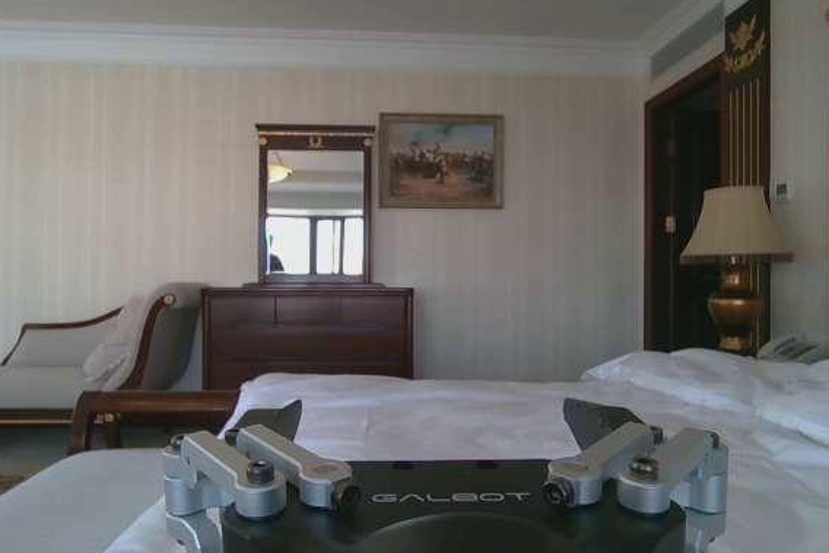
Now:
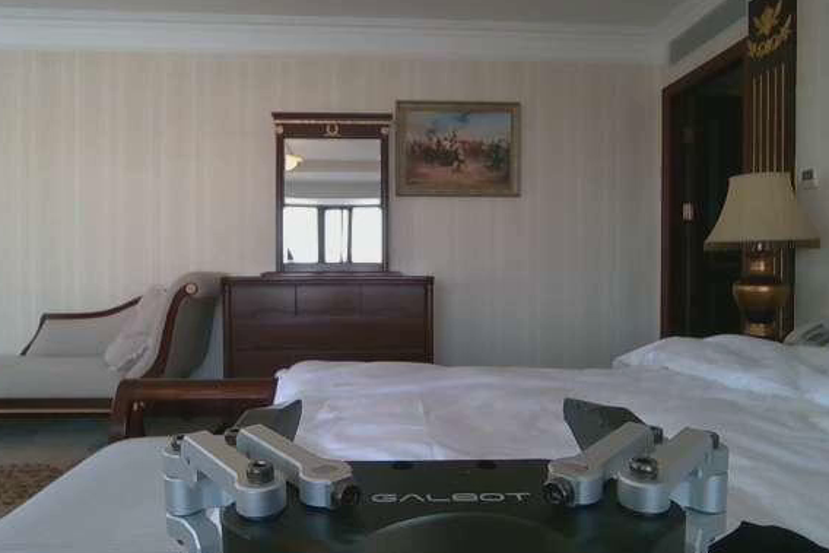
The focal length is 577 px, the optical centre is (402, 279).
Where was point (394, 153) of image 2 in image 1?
[377, 165]
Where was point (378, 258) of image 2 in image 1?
[359, 270]
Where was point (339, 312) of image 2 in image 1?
[318, 324]
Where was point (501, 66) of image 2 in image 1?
[484, 79]
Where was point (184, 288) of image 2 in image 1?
[162, 299]
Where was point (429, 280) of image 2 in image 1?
[410, 292]
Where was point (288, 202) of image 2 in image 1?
[271, 212]
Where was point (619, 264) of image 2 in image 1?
[602, 276]
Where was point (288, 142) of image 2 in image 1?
[273, 153]
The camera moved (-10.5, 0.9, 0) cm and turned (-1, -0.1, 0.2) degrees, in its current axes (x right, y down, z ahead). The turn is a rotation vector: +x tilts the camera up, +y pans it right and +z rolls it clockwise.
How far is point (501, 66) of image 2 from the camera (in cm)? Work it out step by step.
Same point in image 1: (484, 79)
Lens distortion: small
With the camera's turn undone = (484, 79) rotated by (1, 0.1, -0.2) degrees = (485, 67)
Parallax in x = 485 − 501 = -16 px
Pixels from centre = 485 − 402 = 83 px
Depth = (focal length × move right − pixels from centre × move ahead) / parallax = (577 × (-10.5) − 83 × 0) / (-16) = (-6058.5 − 0) / (-16) = -6058.5 / (-16) = 378.7 cm
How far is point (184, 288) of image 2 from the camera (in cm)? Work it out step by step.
Same point in image 1: (162, 299)
Lens distortion: small
With the camera's turn undone = (162, 299) rotated by (1, 0.1, -0.2) degrees = (163, 290)
Parallax in x = 163 − 184 = -21 px
Pixels from centre = 163 − 402 = -239 px
Depth = (focal length × move right − pixels from centre × move ahead) / parallax = (577 × (-10.5) − (-239) × 0) / (-21) = (-6058.5 − 0) / (-21) = -6058.5 / (-21) = 288.5 cm
